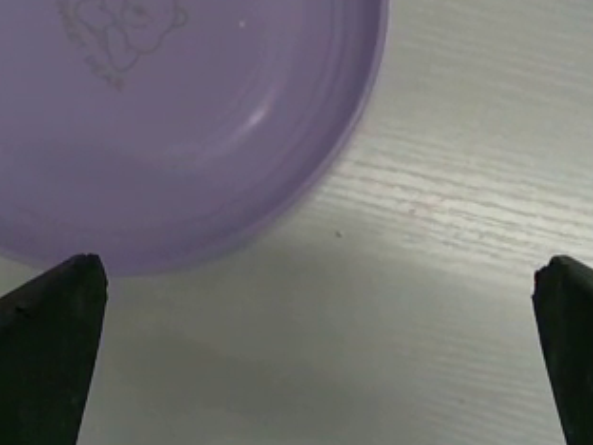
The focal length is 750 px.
(1) From the camera, how far is point 229,428 (centimeters)?
Solution: 28.6
(2) Could you estimate how far point 405,132 is from the camera (centimeters)?
Solution: 28.2
(3) Point 287,234 is how far from the camera (centimeters)?
Solution: 28.5
